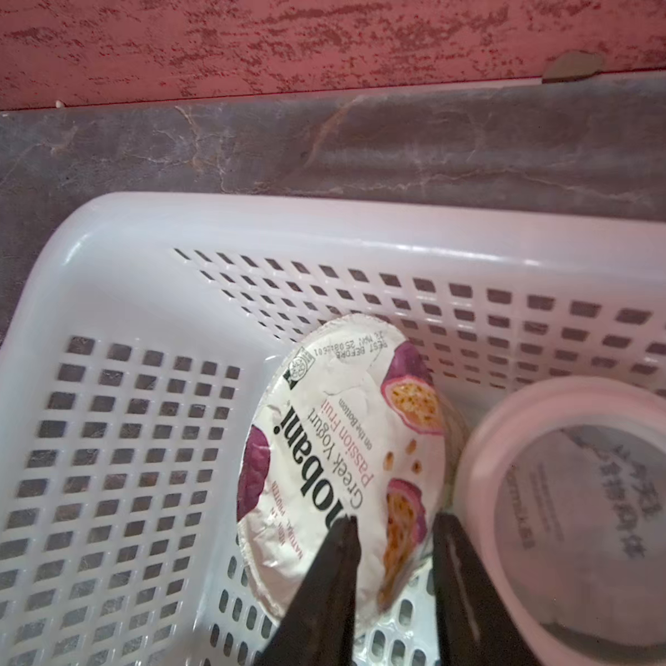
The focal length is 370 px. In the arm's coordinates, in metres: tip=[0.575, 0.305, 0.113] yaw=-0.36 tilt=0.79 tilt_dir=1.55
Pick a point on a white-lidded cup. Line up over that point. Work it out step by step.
White-lidded cup: pixel (613, 519)
Going straight down, the gripper lands at: (407, 527)
Gap right in the image ≈ 0.054 m
Gap up in the image ≈ 0.004 m
Image right, in the arm's axes = (cos(yaw), sin(yaw)) = (cos(-0.36), sin(-0.36)) = (0.936, -0.352)
Image up, in the arm's axes = (-sin(yaw), cos(yaw)) = (0.352, 0.936)
Move = gap right × image right + gap up × image up = 0.054 × (0.936, -0.352) + 0.004 × (0.352, 0.936) = (0.052, -0.015) m
New position = tip + move = (0.575, 0.305) + (0.052, -0.015) = (0.627, 0.290) m
Length of the move = √(0.052² + (-0.015)²) = 0.054 m
Lined up already (within 0.02 m)? 0.054 ≥ 0.02, so no
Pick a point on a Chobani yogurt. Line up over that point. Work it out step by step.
Chobani yogurt: pixel (324, 460)
Going straight down, the gripper lands at: (407, 527)
Gap right in the image ≈ -0.034 m
Gap up in the image ≈ 0.015 m
Image right, in the arm's axes = (cos(yaw), sin(yaw)) = (cos(-0.36), sin(-0.36)) = (0.936, -0.352)
Image up, in the arm's axes = (-sin(yaw), cos(yaw)) = (0.352, 0.936)
Move = gap right × image right + gap up × image up = -0.034 × (0.936, -0.352) + 0.015 × (0.352, 0.936) = (-0.027, 0.026) m
New position = tip + move = (0.575, 0.305) + (-0.027, 0.026) = (0.548, 0.331) m
Length of the move = √((-0.027)² + 0.026²) = 0.037 m
Lined up already (within 0.02 m)? 0.037 ≥ 0.02, so no
